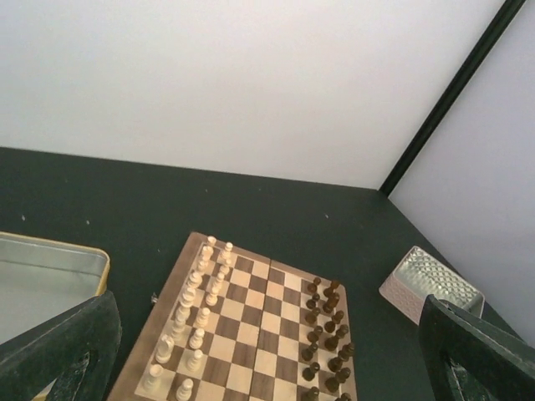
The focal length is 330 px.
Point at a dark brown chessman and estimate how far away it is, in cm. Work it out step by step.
Position in the image: (309, 372)
Edge pixels: (304, 378), (319, 363)
Size in the image = √((319 - 304)² + (378 - 363)²) = 21 px
True size ≈ 2.8 cm
Distance = focal length · true size / size in the image = 330 · 2.8 / 21 = 44.0 cm
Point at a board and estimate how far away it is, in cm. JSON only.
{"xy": [257, 329], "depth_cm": 44.9}
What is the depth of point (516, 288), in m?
0.759
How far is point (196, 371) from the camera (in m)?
0.375
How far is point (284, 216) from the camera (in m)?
0.737
